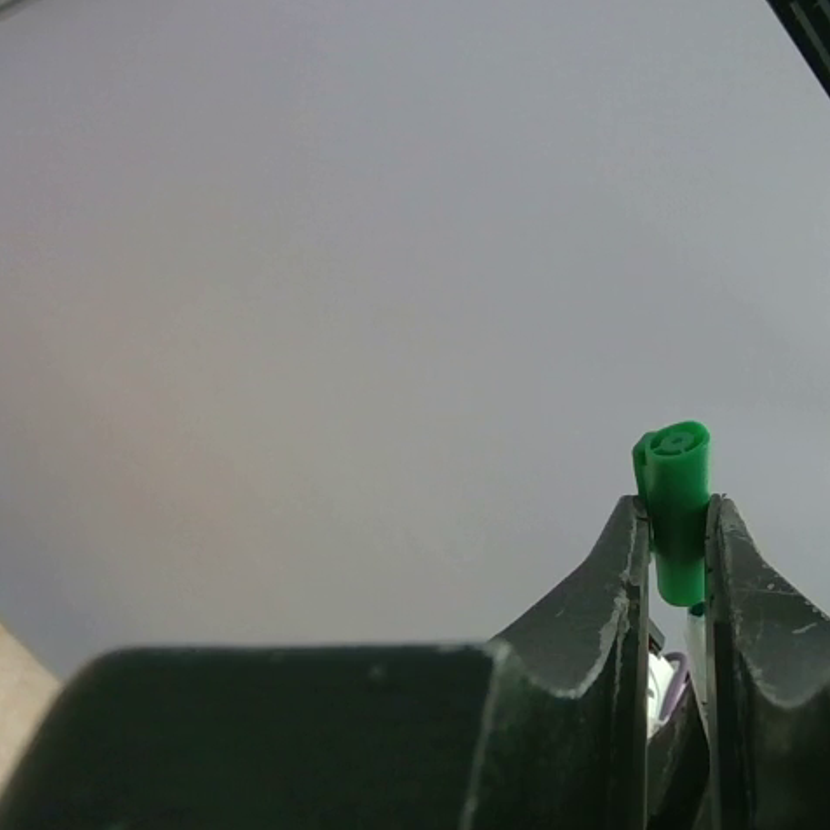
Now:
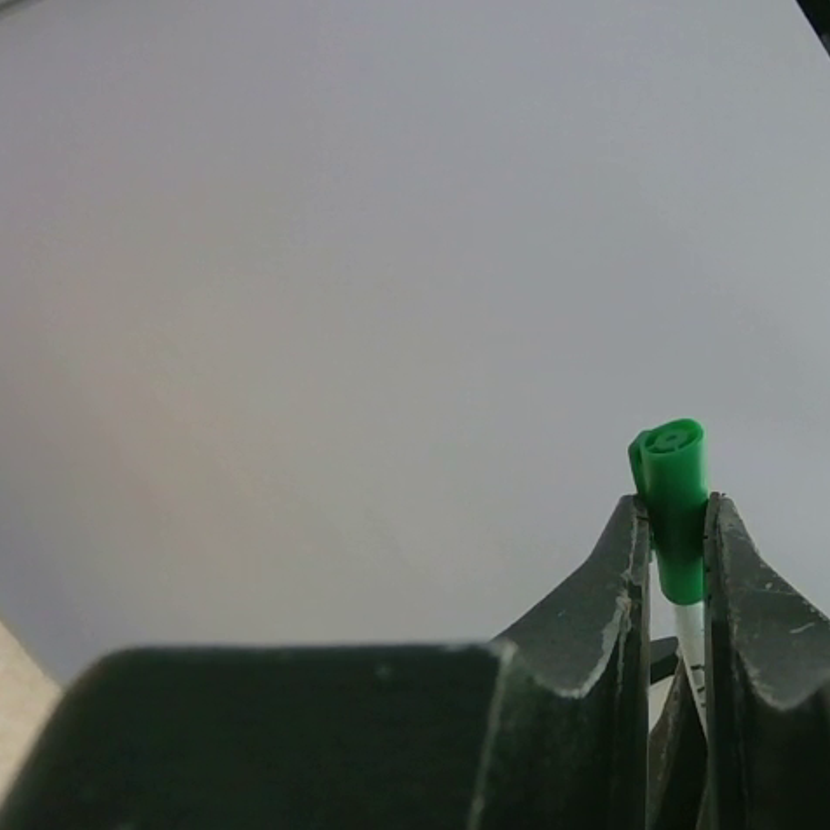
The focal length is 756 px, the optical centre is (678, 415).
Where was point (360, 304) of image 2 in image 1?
[340, 307]
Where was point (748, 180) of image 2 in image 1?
[717, 165]
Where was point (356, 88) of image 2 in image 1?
[323, 92]
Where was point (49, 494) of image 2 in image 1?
[48, 508]
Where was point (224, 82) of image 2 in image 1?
[191, 93]
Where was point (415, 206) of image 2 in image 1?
[389, 207]
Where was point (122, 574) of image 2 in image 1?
[125, 582]
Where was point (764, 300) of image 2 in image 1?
[737, 283]
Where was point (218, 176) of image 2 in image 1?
[192, 188]
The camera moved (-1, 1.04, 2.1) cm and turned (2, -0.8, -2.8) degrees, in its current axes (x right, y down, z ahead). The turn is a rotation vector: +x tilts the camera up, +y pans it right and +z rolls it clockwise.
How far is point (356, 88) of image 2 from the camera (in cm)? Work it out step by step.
In image 1: (323, 92)
Lens distortion: small
With the camera's turn undone = (323, 92) rotated by (-2, 0.8, 2.8) degrees = (356, 108)
Disparity in y = 108 - 88 = 20 px
Pixels from centre = 108 - 415 = -307 px
Depth = (focal length * move down - pixels from centre * move ahead) / disparity = (756 * 1.04 - (-307) * 2.1) / 20 = (786.24 - (-644.7)) / 20 = 1430.94 / 20 = 71.5 cm
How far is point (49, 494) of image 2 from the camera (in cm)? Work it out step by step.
In image 1: (48, 508)
Lens distortion: too large to triangulate
Depth by eye ≈ 67.3 cm
